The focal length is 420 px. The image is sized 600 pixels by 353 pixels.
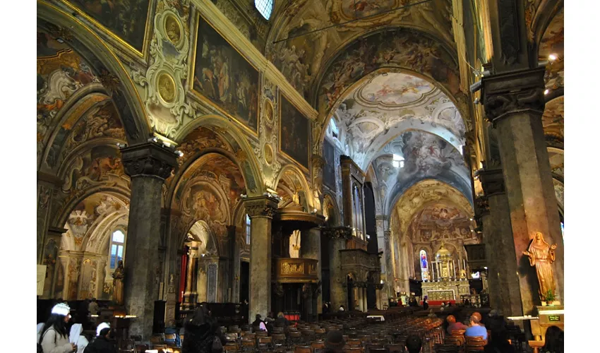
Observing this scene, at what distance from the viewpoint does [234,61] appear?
15.2 metres

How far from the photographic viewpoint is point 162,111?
36.9 ft

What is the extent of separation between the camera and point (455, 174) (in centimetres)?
3572

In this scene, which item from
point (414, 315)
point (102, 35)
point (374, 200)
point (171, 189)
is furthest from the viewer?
point (374, 200)

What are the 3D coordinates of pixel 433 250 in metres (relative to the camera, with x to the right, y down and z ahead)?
(15.32, 8.53, 47.84)

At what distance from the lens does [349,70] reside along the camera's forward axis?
22.2 metres

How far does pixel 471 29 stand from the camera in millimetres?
11906

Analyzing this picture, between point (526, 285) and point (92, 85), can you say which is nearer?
point (526, 285)

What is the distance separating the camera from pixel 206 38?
45.0ft

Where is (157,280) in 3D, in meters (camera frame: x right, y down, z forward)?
(-5.85, 4.28, 17.19)

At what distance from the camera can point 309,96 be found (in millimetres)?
21750

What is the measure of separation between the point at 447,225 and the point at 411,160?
15175mm

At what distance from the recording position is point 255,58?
16.6 metres

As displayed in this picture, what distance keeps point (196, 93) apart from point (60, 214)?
7851 mm

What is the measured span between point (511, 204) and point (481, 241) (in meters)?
21.9

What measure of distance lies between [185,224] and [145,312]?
32.7 ft

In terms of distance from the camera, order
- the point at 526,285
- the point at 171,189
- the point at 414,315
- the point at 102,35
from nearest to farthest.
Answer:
the point at 526,285
the point at 102,35
the point at 171,189
the point at 414,315

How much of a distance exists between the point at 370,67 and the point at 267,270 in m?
12.3

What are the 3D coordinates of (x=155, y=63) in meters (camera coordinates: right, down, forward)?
(-3.92, -3.08, 11.34)

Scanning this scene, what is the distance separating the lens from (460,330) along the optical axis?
829cm

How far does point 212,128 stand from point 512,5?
9271 mm

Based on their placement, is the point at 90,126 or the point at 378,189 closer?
the point at 90,126

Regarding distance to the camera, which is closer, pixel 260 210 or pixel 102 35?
pixel 102 35
